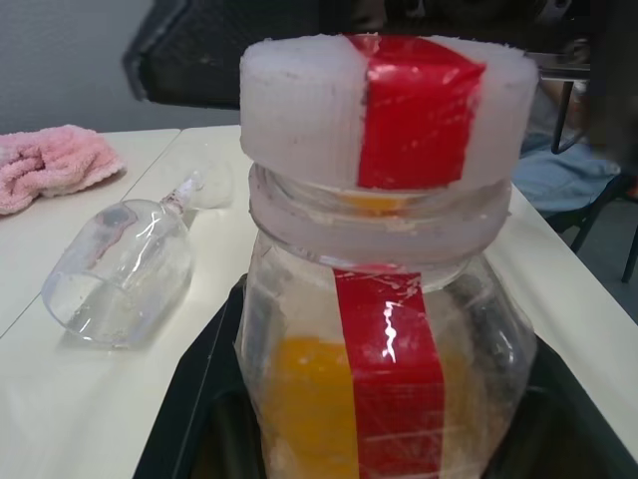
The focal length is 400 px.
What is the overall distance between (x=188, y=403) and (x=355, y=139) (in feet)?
0.154

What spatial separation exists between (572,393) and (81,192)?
49.8 cm

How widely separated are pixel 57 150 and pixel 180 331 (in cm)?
30.3

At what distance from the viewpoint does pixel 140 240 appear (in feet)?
0.849

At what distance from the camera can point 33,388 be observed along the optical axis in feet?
0.737

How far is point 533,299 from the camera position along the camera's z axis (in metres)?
0.267

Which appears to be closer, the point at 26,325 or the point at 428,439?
the point at 428,439

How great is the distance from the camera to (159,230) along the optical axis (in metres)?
0.270

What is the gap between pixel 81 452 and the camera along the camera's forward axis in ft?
0.629

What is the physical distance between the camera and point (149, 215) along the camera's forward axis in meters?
0.268

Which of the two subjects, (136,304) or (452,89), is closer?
(452,89)

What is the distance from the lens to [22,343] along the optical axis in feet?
0.833

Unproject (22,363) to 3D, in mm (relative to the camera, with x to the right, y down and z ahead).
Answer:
(-184, 76, 240)

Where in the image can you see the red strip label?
[392, 368]

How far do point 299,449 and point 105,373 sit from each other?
216mm

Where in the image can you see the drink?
(308,415)

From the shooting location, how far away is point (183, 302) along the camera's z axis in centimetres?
27.7

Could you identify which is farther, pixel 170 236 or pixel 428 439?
pixel 170 236

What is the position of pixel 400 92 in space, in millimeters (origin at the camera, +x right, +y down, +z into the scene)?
(12, -22, 57)
